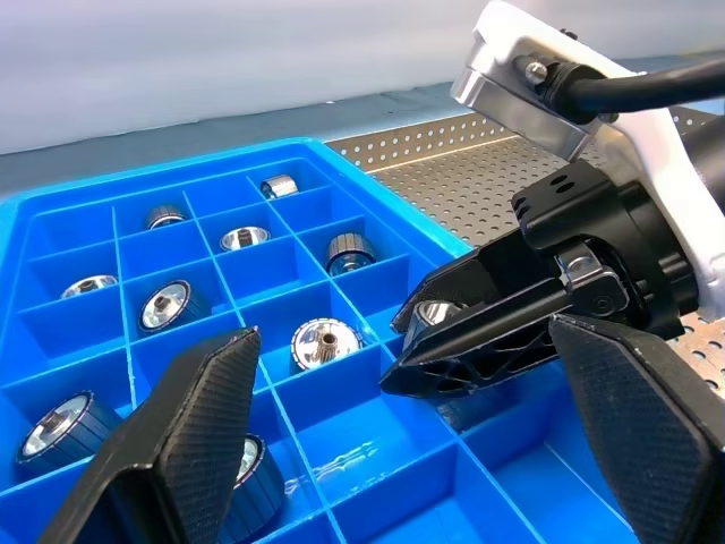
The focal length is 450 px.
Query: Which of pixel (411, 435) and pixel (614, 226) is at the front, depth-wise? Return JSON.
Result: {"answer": "pixel (614, 226)"}
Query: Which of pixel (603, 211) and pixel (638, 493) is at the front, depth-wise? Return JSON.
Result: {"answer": "pixel (638, 493)"}
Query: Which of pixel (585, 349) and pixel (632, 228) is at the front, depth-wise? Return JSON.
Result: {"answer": "pixel (585, 349)"}
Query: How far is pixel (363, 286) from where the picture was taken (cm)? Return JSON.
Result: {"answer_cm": 24.5}
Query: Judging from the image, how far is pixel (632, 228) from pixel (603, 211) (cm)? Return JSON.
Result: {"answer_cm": 0.9}
